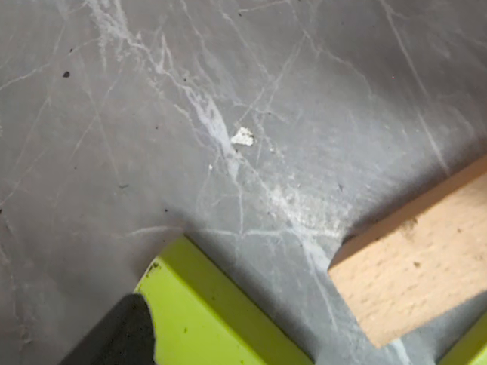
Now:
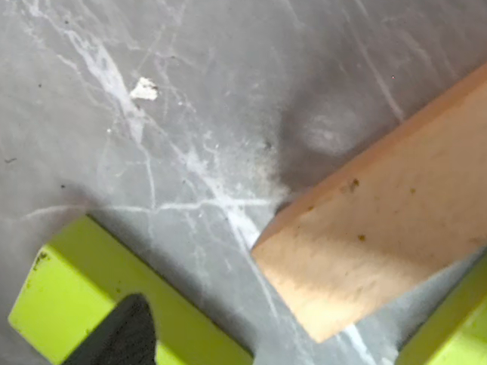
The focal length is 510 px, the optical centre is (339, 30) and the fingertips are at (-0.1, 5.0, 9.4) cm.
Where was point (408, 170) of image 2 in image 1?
[455, 214]
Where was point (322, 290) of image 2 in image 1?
[382, 305]
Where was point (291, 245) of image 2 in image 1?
[360, 267]
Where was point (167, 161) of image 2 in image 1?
[256, 195]
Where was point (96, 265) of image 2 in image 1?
[195, 277]
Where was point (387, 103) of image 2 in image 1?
[437, 161]
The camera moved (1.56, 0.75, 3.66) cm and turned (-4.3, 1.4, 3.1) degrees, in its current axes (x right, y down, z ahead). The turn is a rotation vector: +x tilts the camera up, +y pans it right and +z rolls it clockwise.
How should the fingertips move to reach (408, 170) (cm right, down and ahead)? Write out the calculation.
Match in image 1: (455, 214)
Lens distortion: small
With the camera's turn undone = (455, 214) rotated by (4.3, -1.4, -3.1) degrees = (448, 165)
Disparity in x = 448 - 408 = 40 px
Pixels from centre = 448 - 339 = 109 px
Depth = (focal length * move right - pixels from centre * move ahead) / disparity = (510 * 1.56 - 109 * 3.66) / 40 = (795.6 - 398.94) / 40 = 396.66 / 40 = 9.9 cm
Right of the camera: about 1.3 cm
Down from the camera: about 2.5 cm
Offset = (right, down, depth) - fingertips = (1.3, 2.5, 9.9) - (-0.1, 5.0, 9.4) = (1.4, -2.5, 0.5) cm
Between the fingers? no
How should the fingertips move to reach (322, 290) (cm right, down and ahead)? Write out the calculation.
Match in image 1: (382, 305)
Lens distortion: small
With the camera's turn undone = (382, 305) rotated by (4.3, -1.4, -3.1) degrees = (381, 255)
Disparity in x = 381 - 322 = 59 px
Pixels from centre = 381 - 339 = 42 px
Depth = (focal length * move right - pixels from centre * move ahead) / disparity = (510 * 1.56 - 42 * 3.66) / 59 = (795.6 - 153.72) / 59 = 641.88 / 59 = 10.9 cm
Right of the camera: about -0.4 cm
Down from the camera: about 5.2 cm
Offset = (right, down, depth) - fingertips = (-0.4, 5.2, 10.9) - (-0.1, 5.0, 9.4) = (-0.3, 0.2, 1.5) cm
Between the fingers? maybe
